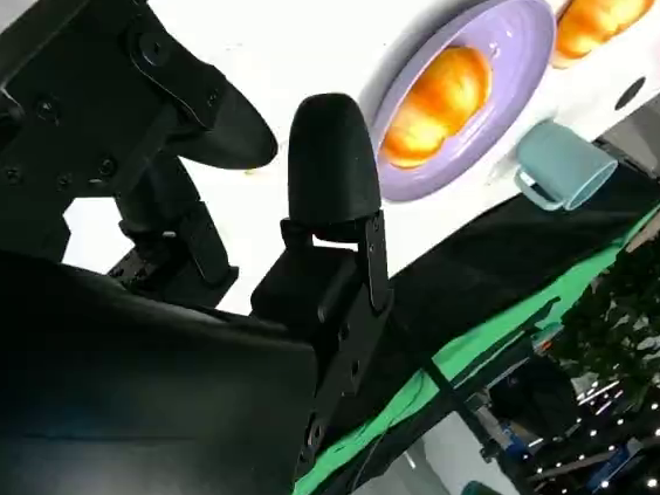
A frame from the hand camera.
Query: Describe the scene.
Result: A black robotic gripper reaches over a white table holding a purple dish with bread in it, another piece of bread and a light blue-green mug. Beyond the table are black and green material and a dark, cluttered background with small lights and some foliage.
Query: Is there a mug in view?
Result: Yes, there is.
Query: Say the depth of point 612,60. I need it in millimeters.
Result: 548
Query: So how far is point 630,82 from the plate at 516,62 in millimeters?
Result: 370
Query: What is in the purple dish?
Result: A golden-brown piece of bread is in the purple dish.
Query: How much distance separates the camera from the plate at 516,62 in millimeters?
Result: 400
